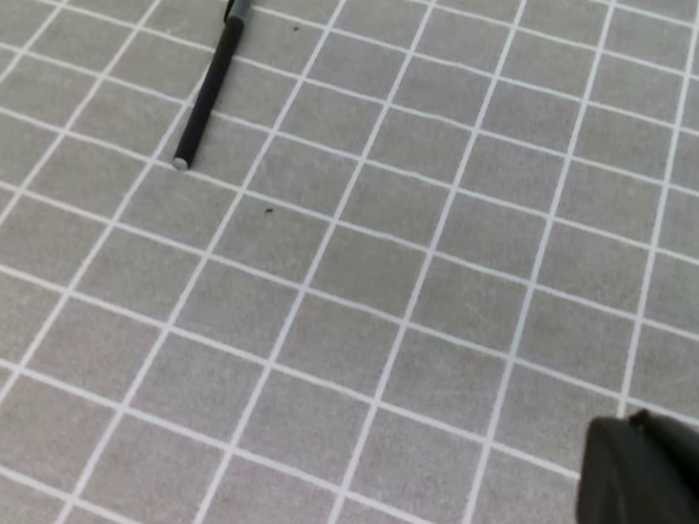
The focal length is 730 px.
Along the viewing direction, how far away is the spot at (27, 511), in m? 0.281 m.
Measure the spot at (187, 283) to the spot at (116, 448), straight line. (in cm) 7.9 cm.
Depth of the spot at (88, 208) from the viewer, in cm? 35.1 cm.
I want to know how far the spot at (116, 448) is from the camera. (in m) 0.294 m.
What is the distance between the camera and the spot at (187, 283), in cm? 33.3 cm.
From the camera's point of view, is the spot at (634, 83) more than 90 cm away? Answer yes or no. No.
